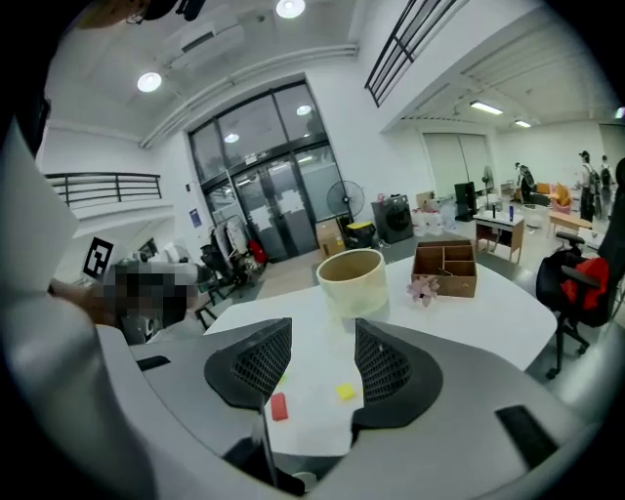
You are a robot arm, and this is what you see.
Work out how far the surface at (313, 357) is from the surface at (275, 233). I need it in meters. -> ~3.593 m
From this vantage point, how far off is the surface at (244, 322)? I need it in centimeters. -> ~57.0 cm
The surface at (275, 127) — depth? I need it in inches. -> ~116.2 in
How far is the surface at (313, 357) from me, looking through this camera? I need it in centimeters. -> ~34.2 cm
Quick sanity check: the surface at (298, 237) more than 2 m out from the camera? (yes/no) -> Yes
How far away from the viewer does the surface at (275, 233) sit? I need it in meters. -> ~3.689 m
